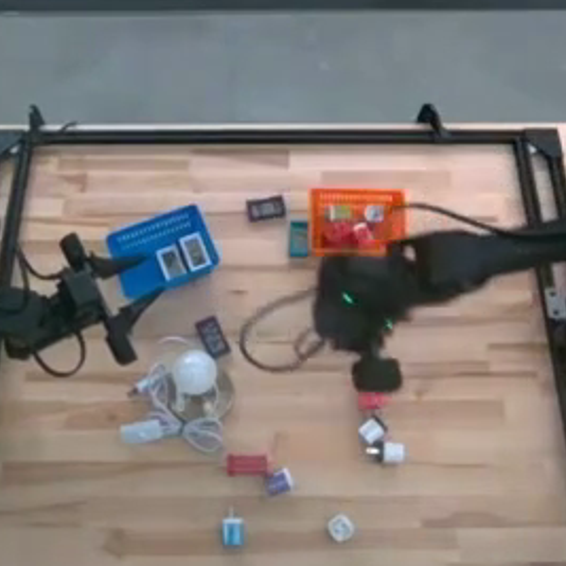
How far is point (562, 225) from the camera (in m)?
0.688
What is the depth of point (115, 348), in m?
0.869
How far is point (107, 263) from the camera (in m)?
0.914
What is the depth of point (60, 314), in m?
0.874
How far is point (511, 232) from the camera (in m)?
0.714
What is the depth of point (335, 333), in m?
0.813
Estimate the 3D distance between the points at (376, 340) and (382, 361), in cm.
3.8
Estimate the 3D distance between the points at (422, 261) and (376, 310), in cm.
11.0
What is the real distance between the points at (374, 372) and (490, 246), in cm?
22.0
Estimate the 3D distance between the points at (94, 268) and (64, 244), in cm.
5.0
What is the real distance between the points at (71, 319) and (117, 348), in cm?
7.1
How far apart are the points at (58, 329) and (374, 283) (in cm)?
41.0
